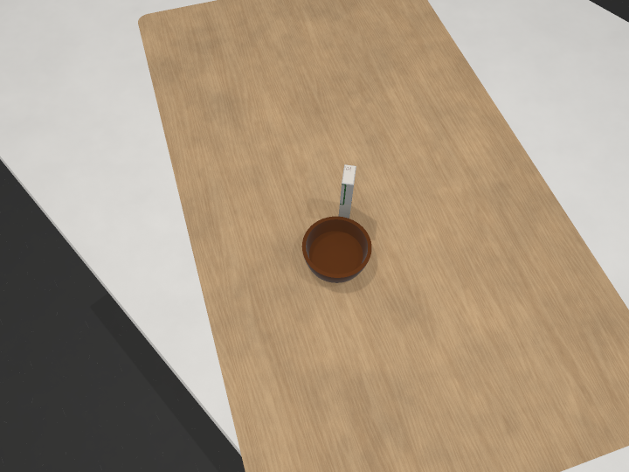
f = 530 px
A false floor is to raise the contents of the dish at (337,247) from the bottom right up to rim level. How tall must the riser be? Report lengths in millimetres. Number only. 17
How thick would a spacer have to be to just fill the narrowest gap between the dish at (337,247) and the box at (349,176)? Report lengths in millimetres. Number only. 6
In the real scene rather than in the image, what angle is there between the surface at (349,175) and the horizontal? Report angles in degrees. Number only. 0
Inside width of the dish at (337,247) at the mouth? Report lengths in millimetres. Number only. 60
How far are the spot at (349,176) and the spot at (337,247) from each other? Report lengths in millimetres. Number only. 78
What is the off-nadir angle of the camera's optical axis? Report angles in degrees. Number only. 29
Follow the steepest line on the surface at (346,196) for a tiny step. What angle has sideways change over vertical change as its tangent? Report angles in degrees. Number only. 0
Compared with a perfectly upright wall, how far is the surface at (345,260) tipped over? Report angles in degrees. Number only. 90
